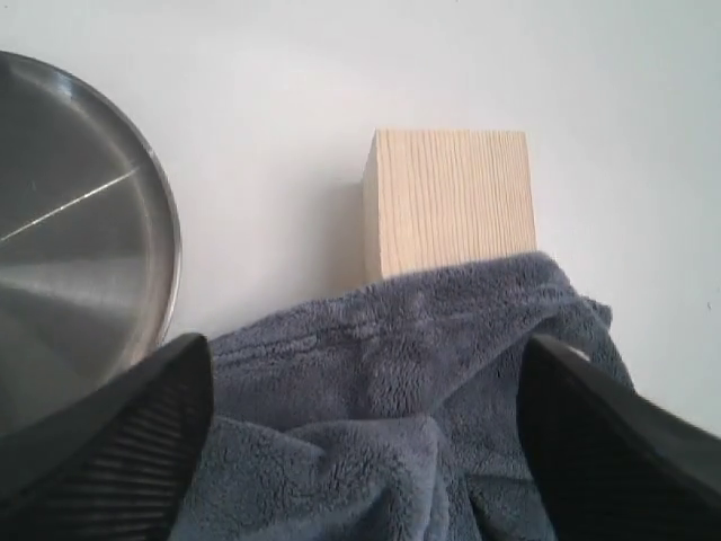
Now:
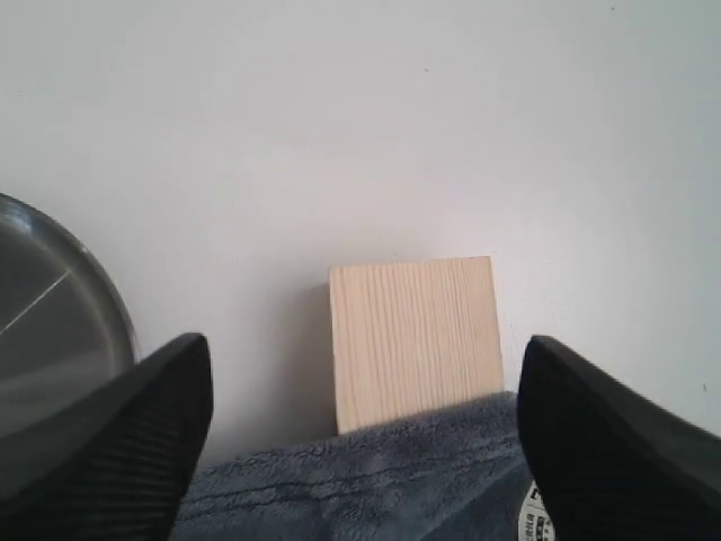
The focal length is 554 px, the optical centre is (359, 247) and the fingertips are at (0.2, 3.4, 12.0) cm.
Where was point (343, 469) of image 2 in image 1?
[385, 307]
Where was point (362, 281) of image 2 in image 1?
[406, 143]
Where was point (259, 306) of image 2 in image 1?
[291, 199]
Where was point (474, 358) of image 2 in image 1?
[509, 222]
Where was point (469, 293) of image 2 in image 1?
[505, 164]
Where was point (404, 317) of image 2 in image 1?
[445, 179]
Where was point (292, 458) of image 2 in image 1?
[334, 303]
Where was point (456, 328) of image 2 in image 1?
[493, 194]
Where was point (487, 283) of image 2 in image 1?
[522, 157]
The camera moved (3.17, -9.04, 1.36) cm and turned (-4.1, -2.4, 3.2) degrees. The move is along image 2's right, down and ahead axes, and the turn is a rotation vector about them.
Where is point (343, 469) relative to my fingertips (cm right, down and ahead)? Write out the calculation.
In image 1: (385, 307)
Lens distortion: small
With the camera's turn undone = (385, 307) rotated by (4.1, 2.4, -3.2) degrees = (410, 265)
Parallax in y = 265 - 469 = -204 px
Pixels from centre = 265 - 247 = 18 px
Depth = (focal length * move down - pixels from centre * move ahead) / parallax = (554 * (-9.04) - 18 * 1.36) / (-204) = (-5008.16 - 24.48) / (-204) = -5032.64 / (-204) = 24.7 cm
Right of the camera = (x - centre x) * depth / focal length = (343 - 359) * 24.7 / 554 = -0.7 cm
Down from the camera = (y - centre y) * depth / focal length = (469 - 247) * 24.7 / 554 = 9.9 cm
Offset = (right, down, depth) - fingertips = (-0.7, 9.9, 24.7) - (0.2, 3.4, 12.0) = (-0.9, 6.5, 12.7) cm
Between the fingers? no
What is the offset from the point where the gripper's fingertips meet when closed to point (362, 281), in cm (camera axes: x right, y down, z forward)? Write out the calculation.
In image 1: (406, 143)
Lens distortion: small
With the camera's turn undone = (406, 143) rotated by (4.1, 2.4, -3.2) degrees = (423, 98)
Parallax in y = 98 - 281 = -183 px
Pixels from centre = 98 - 247 = -149 px
Depth = (focal length * move down - pixels from centre * move ahead) / parallax = (554 * (-9.04) - (-149) * 1.36) / (-183) = (-5008.16 - (-202.64)) / (-183) = -4805.52 / (-183) = 26.3 cm
Right of the camera = (x - centre x) * depth / focal length = (362 - 359) * 26.3 / 554 = 0.1 cm
Down from the camera = (y - centre y) * depth / focal length = (281 - 247) * 26.3 / 554 = 1.6 cm
Offset = (right, down, depth) - fingertips = (0.1, 1.6, 26.3) - (0.2, 3.4, 12.0) = (-0.1, -1.8, 14.3) cm
Between the fingers? no
